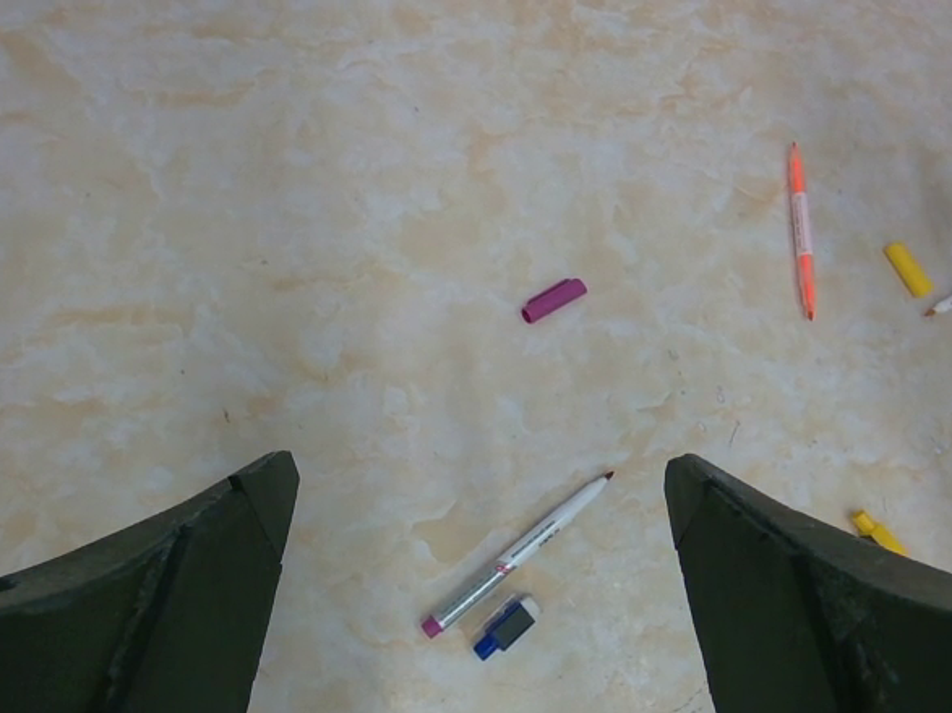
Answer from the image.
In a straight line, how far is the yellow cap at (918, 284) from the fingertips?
~0.431 m
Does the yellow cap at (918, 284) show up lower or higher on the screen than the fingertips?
higher
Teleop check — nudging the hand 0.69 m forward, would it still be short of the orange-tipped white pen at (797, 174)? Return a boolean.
false
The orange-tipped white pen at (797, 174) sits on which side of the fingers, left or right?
right
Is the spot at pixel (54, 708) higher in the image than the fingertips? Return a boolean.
false
